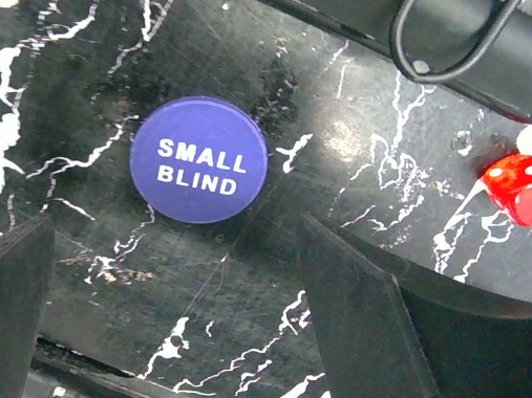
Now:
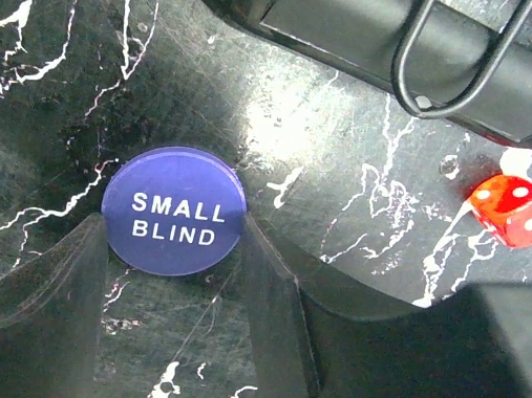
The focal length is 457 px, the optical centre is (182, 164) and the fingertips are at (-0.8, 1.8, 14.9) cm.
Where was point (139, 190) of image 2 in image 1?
[165, 135]
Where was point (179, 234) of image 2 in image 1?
[202, 181]
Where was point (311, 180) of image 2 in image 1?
[319, 147]
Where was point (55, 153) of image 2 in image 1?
[81, 107]
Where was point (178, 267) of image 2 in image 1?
[200, 215]
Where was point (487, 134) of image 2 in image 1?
[499, 109]
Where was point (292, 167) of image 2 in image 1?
[301, 133]
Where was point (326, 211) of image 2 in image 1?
[335, 179]
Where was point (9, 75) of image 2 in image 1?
[43, 33]
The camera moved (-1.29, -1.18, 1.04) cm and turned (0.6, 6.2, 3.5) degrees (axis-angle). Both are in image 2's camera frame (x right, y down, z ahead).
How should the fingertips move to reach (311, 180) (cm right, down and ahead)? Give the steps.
Match in image 1: (319, 147)
Lens distortion: small
Without the rotation = (319, 147) rotated by (-0.6, -6.2, -3.5) degrees = (265, 146)
Shift in x = 265 − 311 = -46 px
Pixels from centre = 265 − 182 = 83 px
Depth = (focal length × move right − pixels from centre × move ahead) ÷ shift = (457 × (-1.29) − 83 × 1.04) ÷ (-46) = (-589.53 − 86.32) ÷ (-46) = -675.85 ÷ (-46) = 14.7 cm
Right of the camera = (x − centre x) × depth ÷ focal length = (311 − 182) × 14.7 ÷ 457 = 4.1 cm
Down from the camera = (y − centre y) × depth ÷ focal length = (180 − 164) × 14.7 ÷ 457 = 0.5 cm
Offset = (right, down, depth) − fingertips = (4.1, 0.5, 14.7) − (-0.8, 1.8, 14.9) = (4.9, -1.3, -0.2) cm
Between the fingers? maybe
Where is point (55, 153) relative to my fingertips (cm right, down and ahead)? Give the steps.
Match in image 1: (81, 107)
Lens distortion: small
Without the rotation = (81, 107) rotated by (-0.6, -6.2, -3.5) degrees = (25, 118)
Shift in y = 118 − 153 = -35 px
Pixels from centre = 118 − 164 = -46 px
Depth = (focal length × move down − pixels from centre × move ahead) ÷ shift = (457 × (-1.18) − (-46) × 1.04) ÷ (-35) = (-539.26 − (-47.84)) ÷ (-35) = -491.42 ÷ (-35) = 14.0 cm
Right of the camera = (x − centre x) × depth ÷ focal length = (55 − 182) × 14.0 ÷ 457 = -3.9 cm
Down from the camera = (y − centre y) × depth ÷ focal length = (153 − 164) × 14.0 ÷ 457 = -0.3 cm
Offset = (right, down, depth) − fingertips = (-3.9, -0.3, 14.0) − (-0.8, 1.8, 14.9) = (-3.1, -2.1, -0.9) cm
Between the fingers? no
